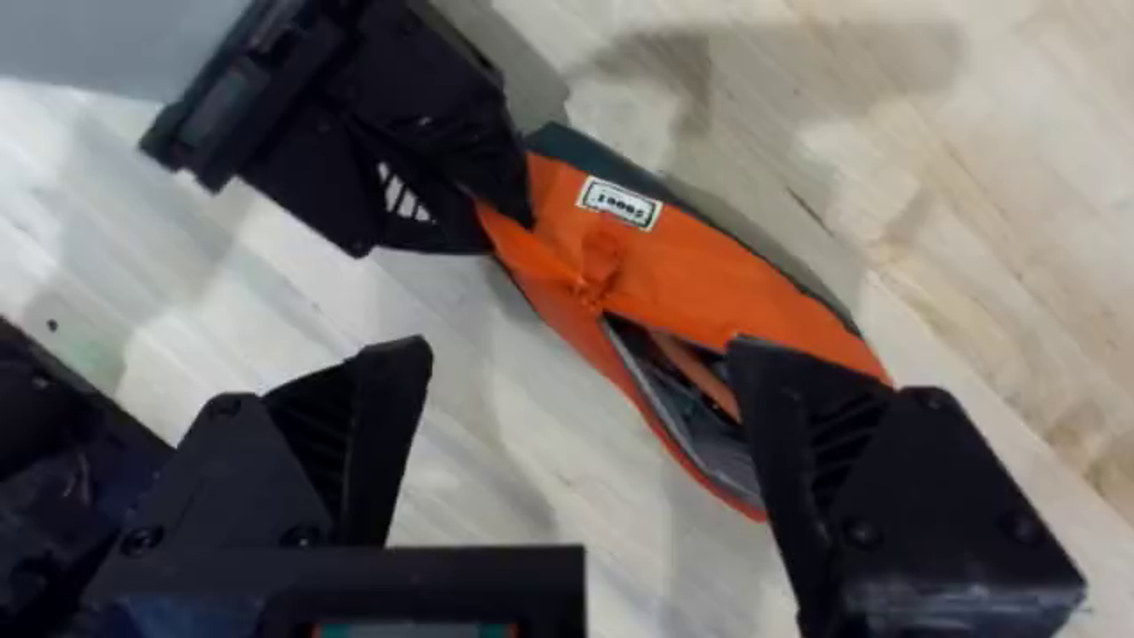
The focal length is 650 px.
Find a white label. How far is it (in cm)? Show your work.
Pixel: (605, 195)
Endpoints: (583, 190), (656, 217)
Span in the image = √((656 − 583)² + (217 − 190)²) = 78 px
Actual span ≈ 3.5 cm
Depth = focal length × actual span ÷ span in the image = 650 × 3.5 ÷ 78 = 29.2 cm
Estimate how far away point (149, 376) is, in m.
0.404
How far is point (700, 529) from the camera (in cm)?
39.4
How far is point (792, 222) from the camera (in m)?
0.331
